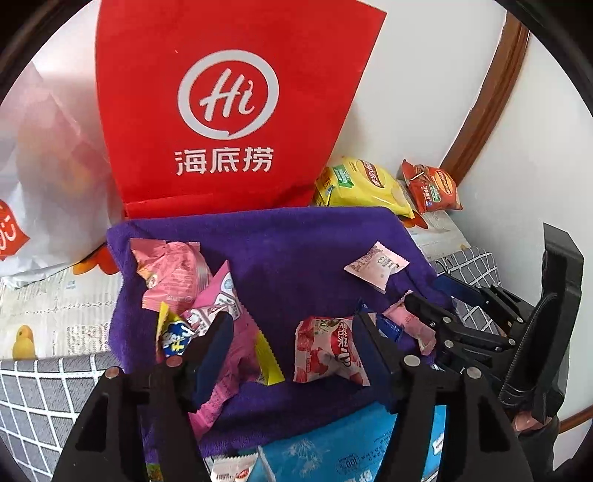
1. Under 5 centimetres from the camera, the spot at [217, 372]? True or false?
false
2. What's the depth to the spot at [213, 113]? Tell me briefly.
Depth: 15.3 centimetres.
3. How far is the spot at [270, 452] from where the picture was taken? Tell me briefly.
It's 9.9 centimetres away.
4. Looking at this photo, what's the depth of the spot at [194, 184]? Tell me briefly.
20.5 centimetres.
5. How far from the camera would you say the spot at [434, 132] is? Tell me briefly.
Maybe 39.5 centimetres.
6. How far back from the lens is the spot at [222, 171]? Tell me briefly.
Close to 20.5 centimetres.
